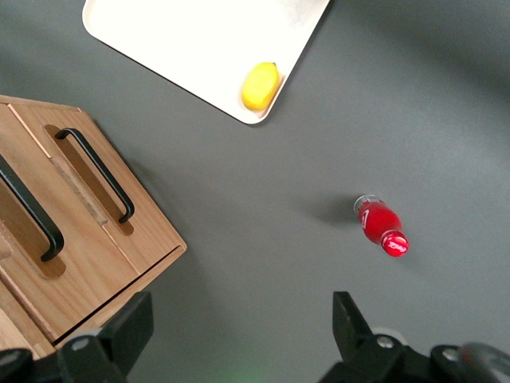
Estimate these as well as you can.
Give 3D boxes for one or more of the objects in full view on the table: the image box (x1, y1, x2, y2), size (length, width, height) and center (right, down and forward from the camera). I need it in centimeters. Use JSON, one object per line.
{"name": "red soda bottle", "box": [354, 195, 409, 257], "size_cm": [4.3, 4.0, 19.1], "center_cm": [17.4, 3.7, 44.4]}

